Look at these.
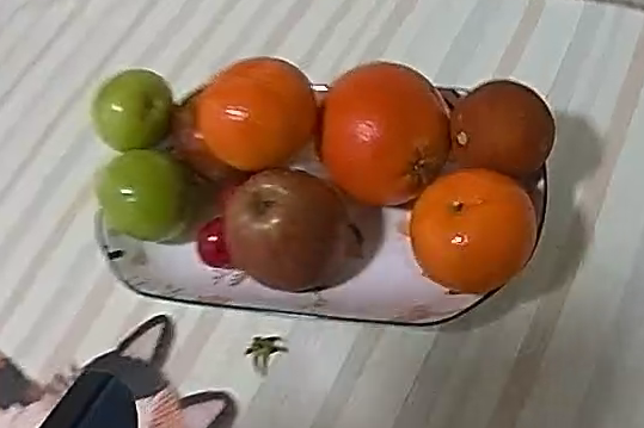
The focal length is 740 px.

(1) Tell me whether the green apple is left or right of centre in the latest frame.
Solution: left
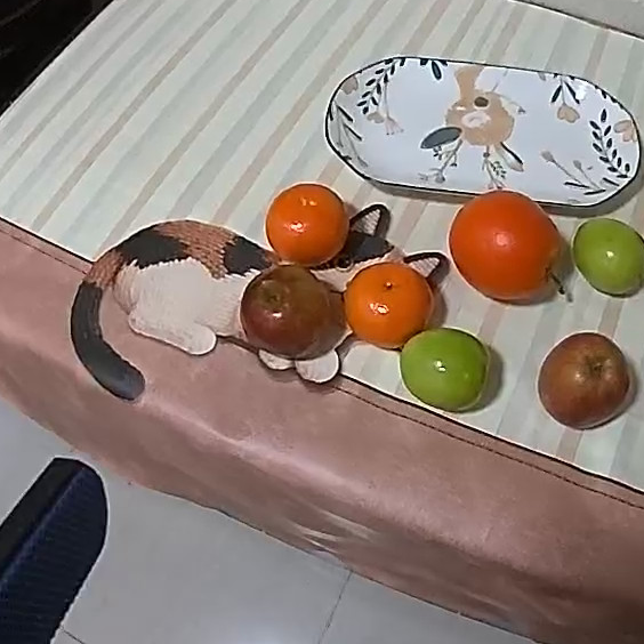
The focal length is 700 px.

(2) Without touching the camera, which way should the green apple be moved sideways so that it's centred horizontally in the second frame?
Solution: left
